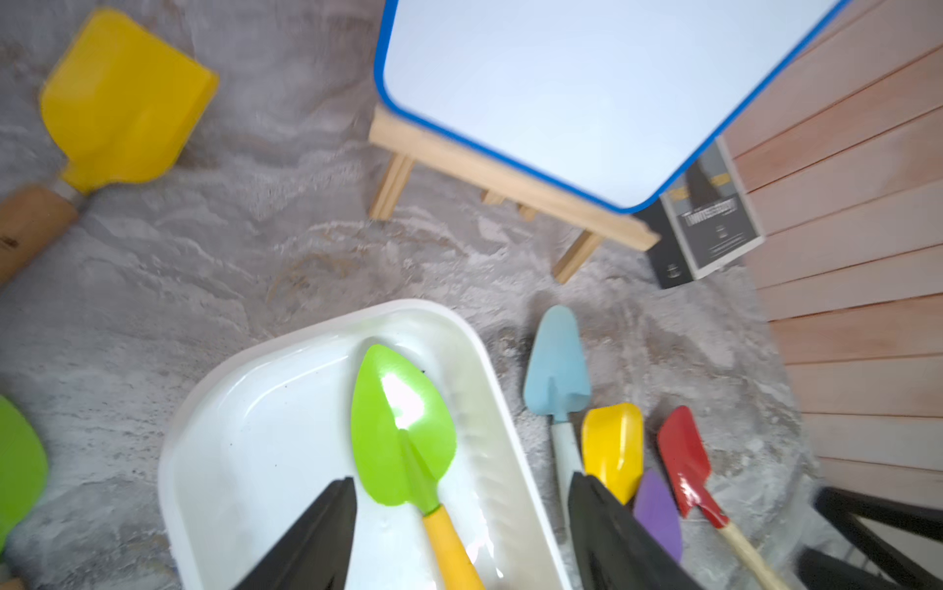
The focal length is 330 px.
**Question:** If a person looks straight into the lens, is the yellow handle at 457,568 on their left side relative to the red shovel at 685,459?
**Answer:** no

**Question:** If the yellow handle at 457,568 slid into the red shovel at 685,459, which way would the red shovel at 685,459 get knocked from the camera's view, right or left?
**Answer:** right

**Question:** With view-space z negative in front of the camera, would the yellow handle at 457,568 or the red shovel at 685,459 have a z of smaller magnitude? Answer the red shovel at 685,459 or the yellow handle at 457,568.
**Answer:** the yellow handle

